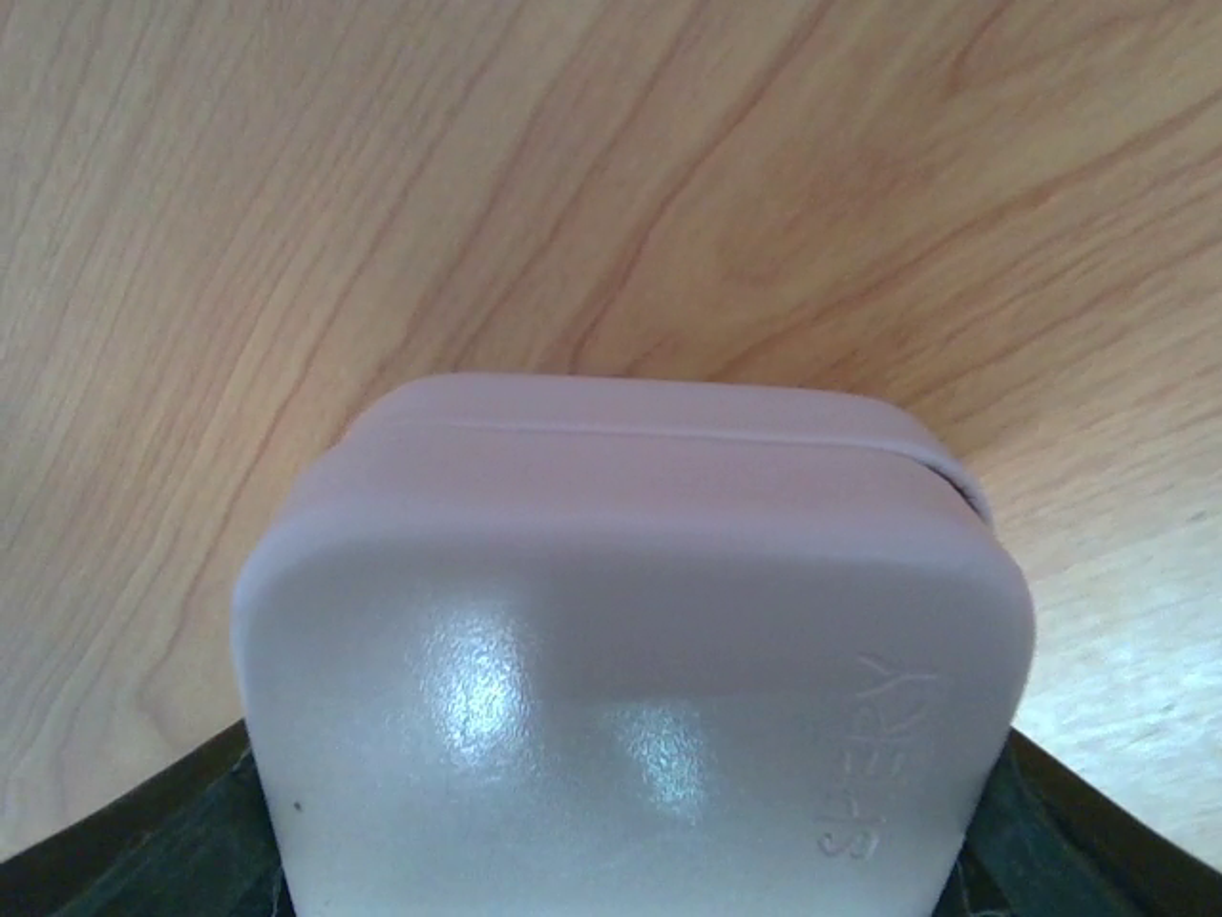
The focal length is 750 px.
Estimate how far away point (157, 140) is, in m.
0.136
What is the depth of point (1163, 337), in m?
0.090
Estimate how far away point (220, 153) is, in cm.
13.2
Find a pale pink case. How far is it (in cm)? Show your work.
Position in the image: (592, 644)
Edge pixels: (233, 645), (1030, 645)
Apparent span = 1030 − 233 = 797 px
True span ≈ 6.4 cm
Distance from the camera = focal length × true span ÷ apparent span = 750 × 6.4 ÷ 797 = 6.0 cm
